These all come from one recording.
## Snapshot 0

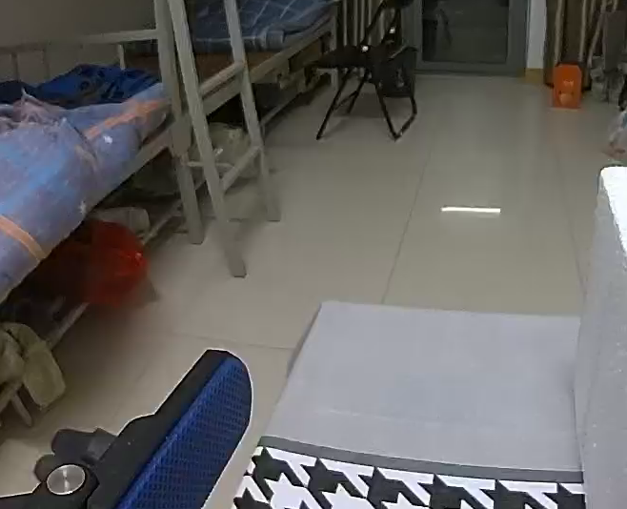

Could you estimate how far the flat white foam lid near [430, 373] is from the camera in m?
0.40 m
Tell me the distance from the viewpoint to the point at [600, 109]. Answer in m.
2.95 m
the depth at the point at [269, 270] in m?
1.94 m
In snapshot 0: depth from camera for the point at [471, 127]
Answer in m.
2.89 m
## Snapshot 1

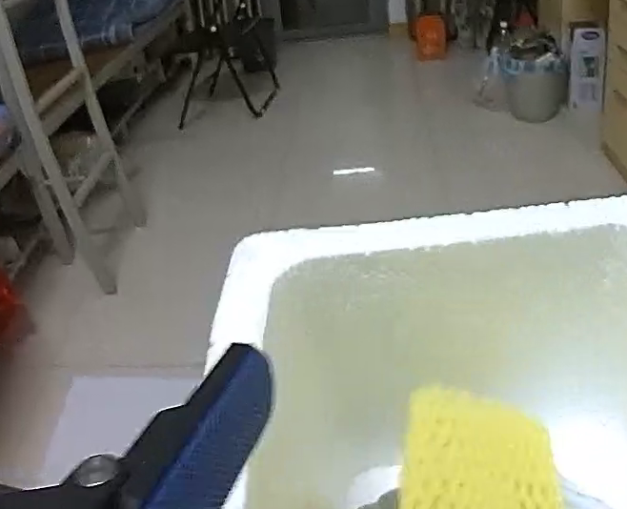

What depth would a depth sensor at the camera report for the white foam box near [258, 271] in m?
0.21 m
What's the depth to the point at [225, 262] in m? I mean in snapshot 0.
2.01 m
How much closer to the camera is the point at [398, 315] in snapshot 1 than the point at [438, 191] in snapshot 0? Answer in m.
2.08 m
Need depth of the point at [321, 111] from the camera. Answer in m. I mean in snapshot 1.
2.69 m
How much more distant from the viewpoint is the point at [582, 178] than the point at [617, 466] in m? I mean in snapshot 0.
2.05 m
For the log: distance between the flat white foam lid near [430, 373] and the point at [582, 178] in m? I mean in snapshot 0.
2.17 m
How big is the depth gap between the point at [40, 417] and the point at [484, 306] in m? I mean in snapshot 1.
1.19 m
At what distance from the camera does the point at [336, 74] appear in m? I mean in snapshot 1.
3.07 m
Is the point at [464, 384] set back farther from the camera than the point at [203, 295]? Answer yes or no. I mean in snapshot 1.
no
